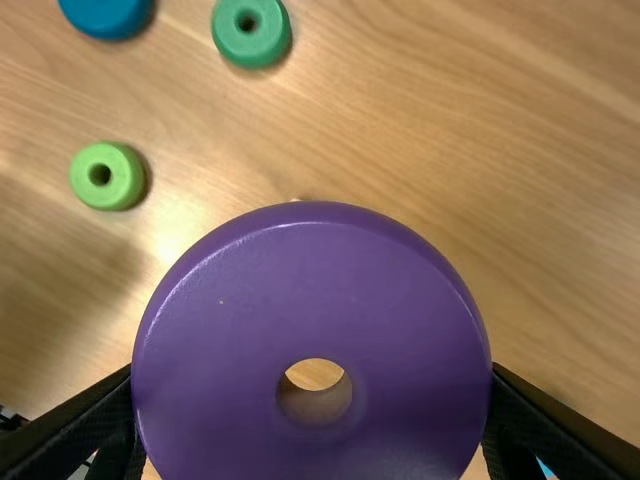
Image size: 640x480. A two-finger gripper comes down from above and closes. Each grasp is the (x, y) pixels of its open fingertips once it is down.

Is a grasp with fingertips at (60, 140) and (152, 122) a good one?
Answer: No

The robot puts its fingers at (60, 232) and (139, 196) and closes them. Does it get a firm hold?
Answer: No

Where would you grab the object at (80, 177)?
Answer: [[106, 223], [120, 129]]

